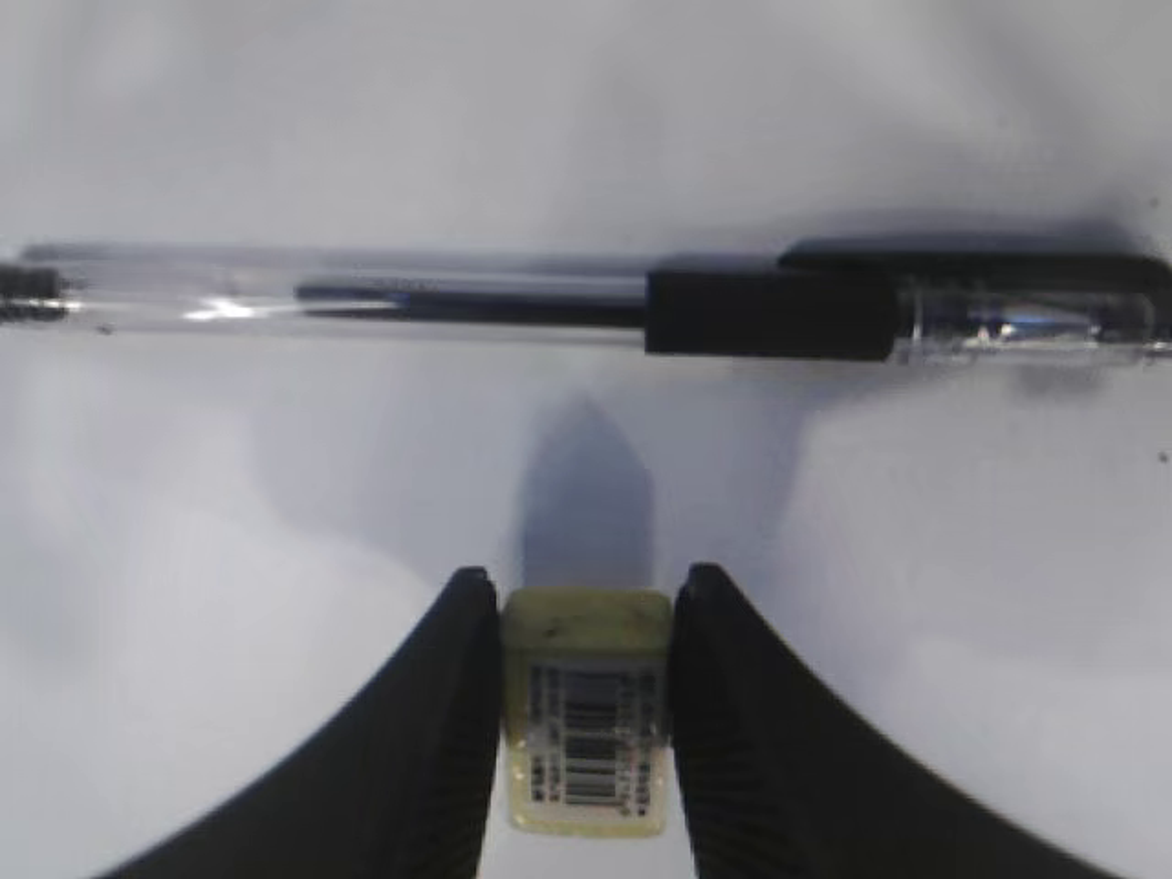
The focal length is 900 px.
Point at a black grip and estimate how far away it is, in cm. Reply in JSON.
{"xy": [771, 315], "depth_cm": 10.8}
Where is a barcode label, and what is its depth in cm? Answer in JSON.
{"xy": [586, 735], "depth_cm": 11.4}
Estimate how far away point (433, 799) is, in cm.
7.2
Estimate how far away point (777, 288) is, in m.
0.108
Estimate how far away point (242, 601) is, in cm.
13.3
